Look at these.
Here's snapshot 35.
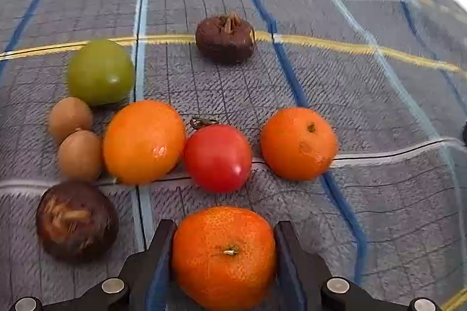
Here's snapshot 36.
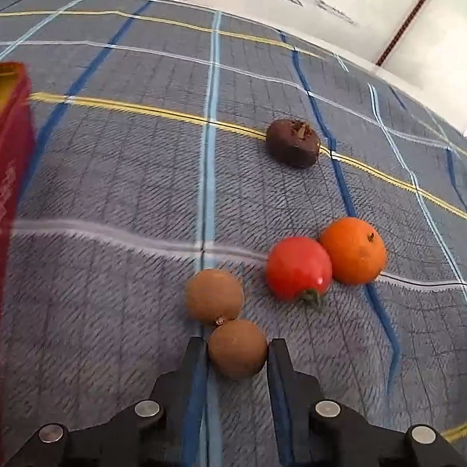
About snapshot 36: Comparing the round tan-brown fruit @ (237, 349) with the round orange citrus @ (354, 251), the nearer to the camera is the round tan-brown fruit.
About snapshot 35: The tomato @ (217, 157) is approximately 3.0 cm in width.
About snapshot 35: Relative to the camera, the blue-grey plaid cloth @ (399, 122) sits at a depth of 19.6 cm.
